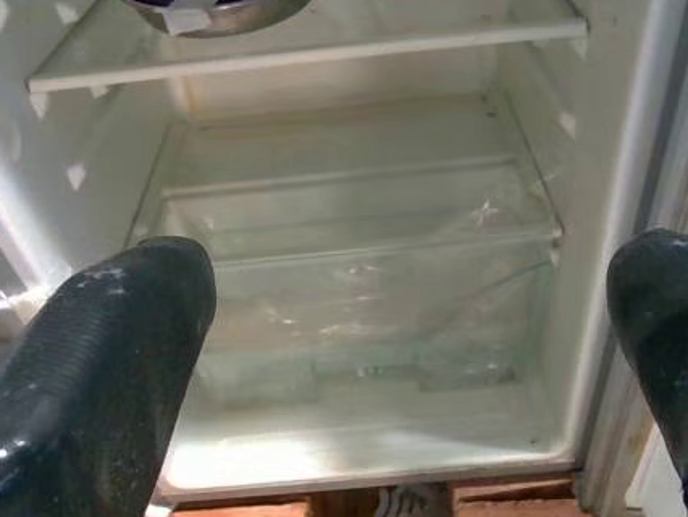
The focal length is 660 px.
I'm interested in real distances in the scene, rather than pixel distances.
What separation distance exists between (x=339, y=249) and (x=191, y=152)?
0.847ft

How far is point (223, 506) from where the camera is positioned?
0.71 meters

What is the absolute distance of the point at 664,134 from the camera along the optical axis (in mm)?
376

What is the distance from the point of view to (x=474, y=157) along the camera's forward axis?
677 mm

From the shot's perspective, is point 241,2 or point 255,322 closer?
point 241,2

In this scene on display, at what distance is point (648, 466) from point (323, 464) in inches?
12.28

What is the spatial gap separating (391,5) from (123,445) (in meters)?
0.43

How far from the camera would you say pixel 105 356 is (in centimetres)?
6.6

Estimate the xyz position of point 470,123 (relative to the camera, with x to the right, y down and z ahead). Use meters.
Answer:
(0.143, -0.152, 0.722)

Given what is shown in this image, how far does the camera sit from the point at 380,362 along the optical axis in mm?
698

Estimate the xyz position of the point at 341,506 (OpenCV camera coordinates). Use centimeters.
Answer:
(-0.3, 33.2, 88.6)

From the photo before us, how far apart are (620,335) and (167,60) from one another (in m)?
0.43

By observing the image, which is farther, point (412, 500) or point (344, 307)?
point (412, 500)

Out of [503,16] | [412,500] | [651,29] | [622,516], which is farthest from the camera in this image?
[412,500]

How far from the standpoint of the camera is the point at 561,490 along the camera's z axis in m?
0.68

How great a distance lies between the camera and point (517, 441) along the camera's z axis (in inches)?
26.41

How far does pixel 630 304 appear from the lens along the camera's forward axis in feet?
0.31

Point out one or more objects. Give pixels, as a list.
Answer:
- clear crisper drawer [352,267]
